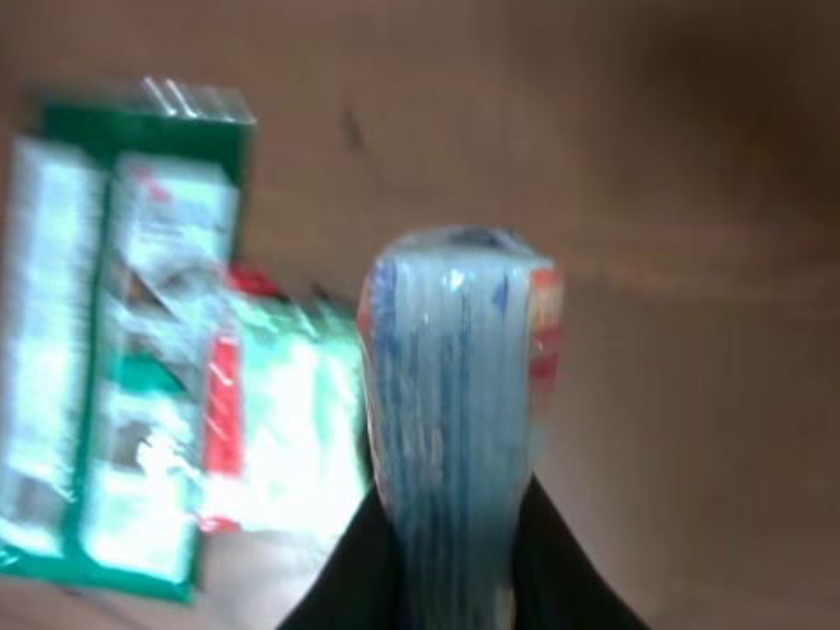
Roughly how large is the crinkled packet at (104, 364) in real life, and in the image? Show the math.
Actual size ≈ 30.9 cm
Opposite edges: (76, 585), (140, 89)
Apparent size = √((140 − 76)² + (585 − 89)²) = 500 px
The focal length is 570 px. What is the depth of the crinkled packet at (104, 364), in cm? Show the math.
Depth = focal length × actual size ÷ apparent size = 570 × 30.9 ÷ 500 = 35.2 cm
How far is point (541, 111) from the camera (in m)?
0.329
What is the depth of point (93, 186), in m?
0.340
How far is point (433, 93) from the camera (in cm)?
33.4
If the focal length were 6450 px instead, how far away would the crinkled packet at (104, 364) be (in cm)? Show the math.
Depth = focal length × actual size ÷ apparent size = 6450 × 30.9 ÷ 500 = 398.6 cm
